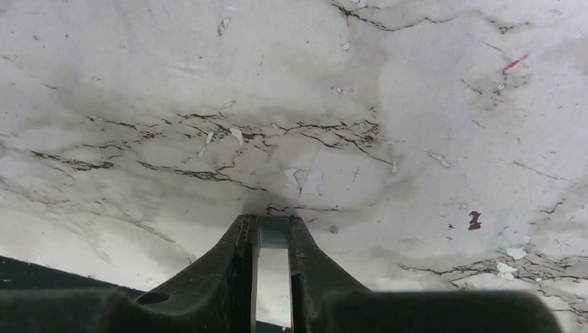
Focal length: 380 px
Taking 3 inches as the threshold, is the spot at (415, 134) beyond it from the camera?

Yes.

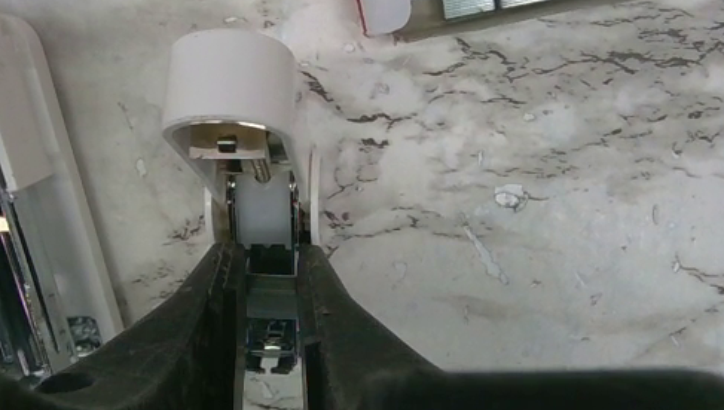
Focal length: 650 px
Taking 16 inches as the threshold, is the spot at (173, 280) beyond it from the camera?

No.

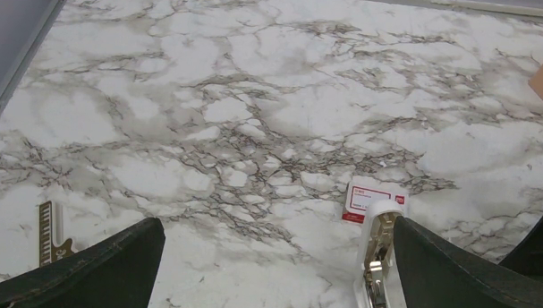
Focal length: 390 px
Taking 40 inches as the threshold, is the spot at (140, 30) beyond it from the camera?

No.

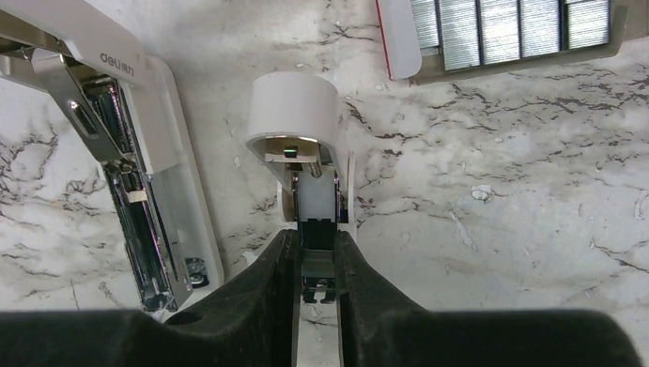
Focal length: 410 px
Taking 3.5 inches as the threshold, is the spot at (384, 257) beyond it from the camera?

Yes.

